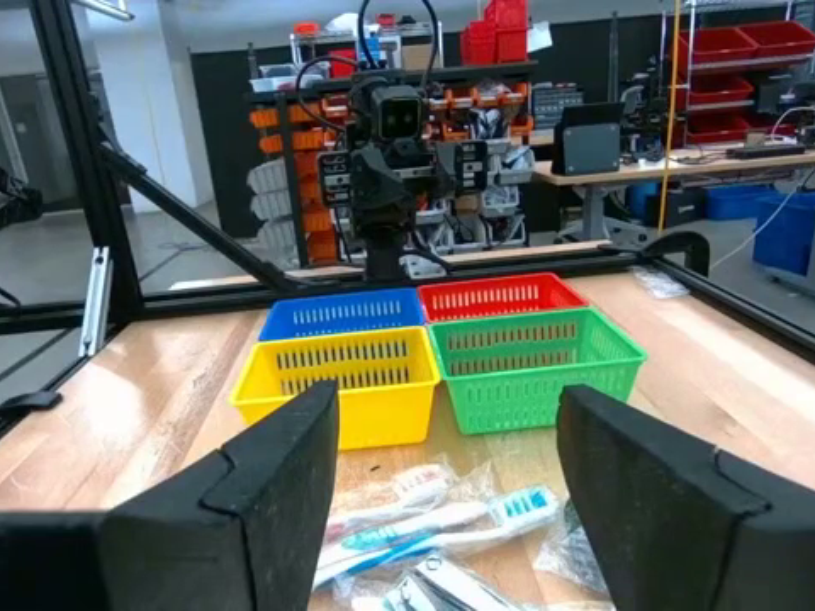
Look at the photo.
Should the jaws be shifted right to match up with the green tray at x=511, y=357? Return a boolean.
True
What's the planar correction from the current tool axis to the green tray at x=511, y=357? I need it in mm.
right by 100 / down by 165
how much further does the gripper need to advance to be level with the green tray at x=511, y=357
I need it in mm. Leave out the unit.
364
